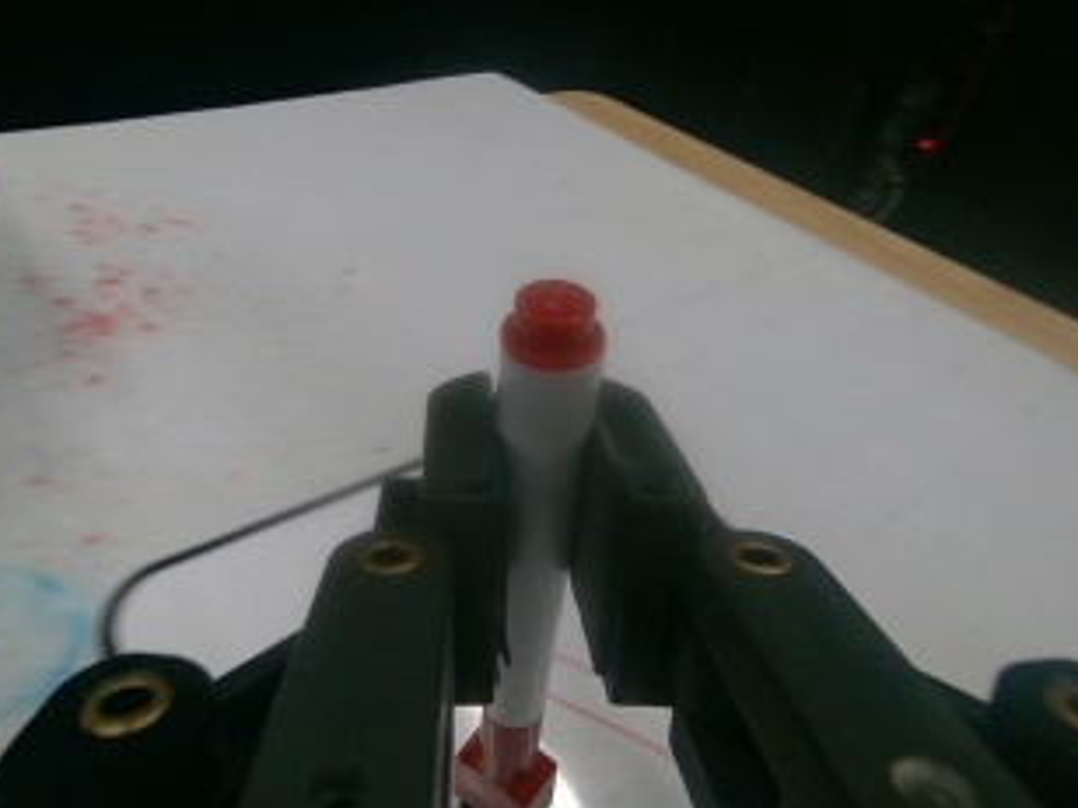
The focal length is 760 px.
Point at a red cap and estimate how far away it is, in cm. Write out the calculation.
Pixel: (547, 330)
Endpoints: (553, 281), (553, 369)
Size in the image = 369 - 281 = 88 px
Physical size ≈ 1.0 cm
Distance from the camera = focal length · physical size / size in the image = 760 · 1.0 / 88 = 8.6 cm
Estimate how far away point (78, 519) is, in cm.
20.3
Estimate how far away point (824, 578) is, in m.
0.068
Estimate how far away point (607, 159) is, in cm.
43.4
